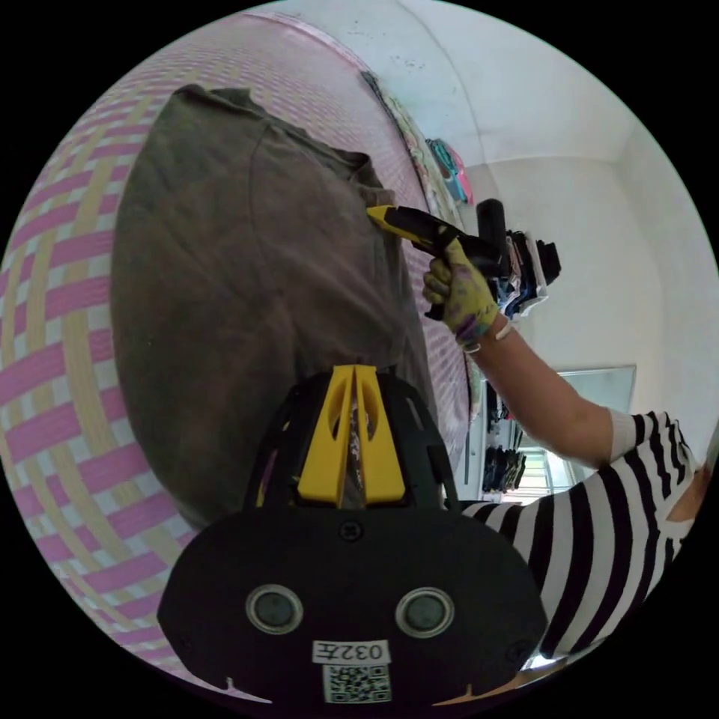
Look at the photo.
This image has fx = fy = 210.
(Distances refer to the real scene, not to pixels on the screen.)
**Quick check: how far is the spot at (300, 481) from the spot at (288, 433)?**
Looks like 0.8 inches.

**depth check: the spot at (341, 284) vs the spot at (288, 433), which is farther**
Looks like the spot at (341, 284).

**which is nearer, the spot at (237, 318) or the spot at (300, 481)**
The spot at (300, 481) is nearer the lens.

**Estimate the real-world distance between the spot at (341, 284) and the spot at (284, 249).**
I get 2.1 inches.

